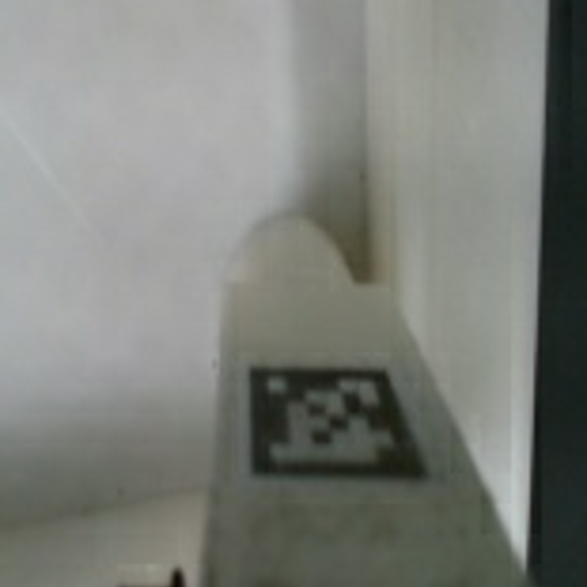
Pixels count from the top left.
1. The spot at pixel (54, 410) and the spot at pixel (581, 335): distance? (Unit: cm) No need to be exact.
12
2. Is the distance from the camera to the spot at pixel (111, 39) smaller than the distance from the camera to the spot at pixel (581, 335)? (yes/no)
Yes
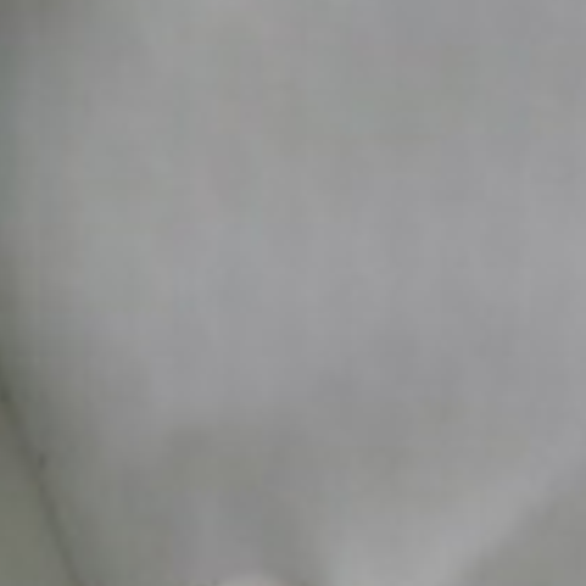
3. The spot at pixel (309, 572) and the spot at pixel (365, 92): distance? (Unit: cm) No need to be exact.
5
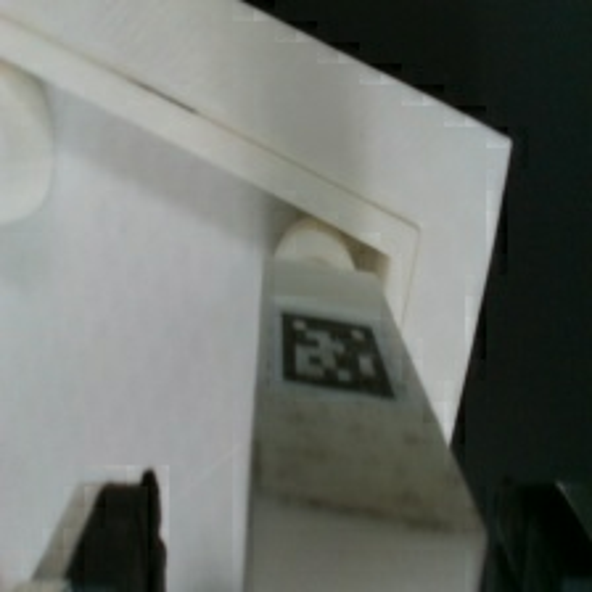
4. The spot at pixel (492, 310) and the spot at pixel (432, 233): distance? (Unit: cm) No need to be exact.
4
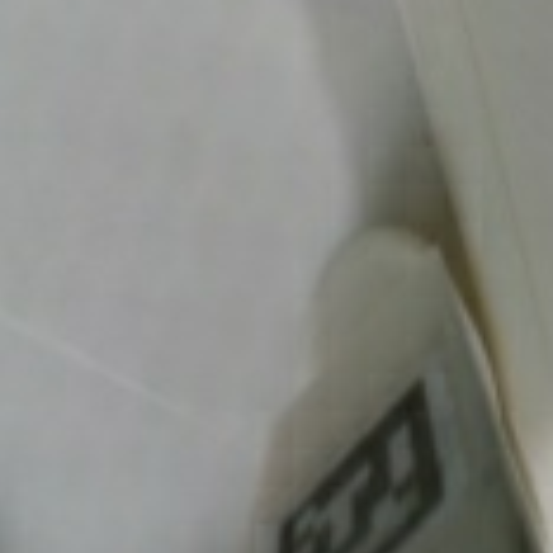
5. The spot at pixel (7, 191) and the spot at pixel (163, 427): distance? (Unit: cm) No need to be exact.
4
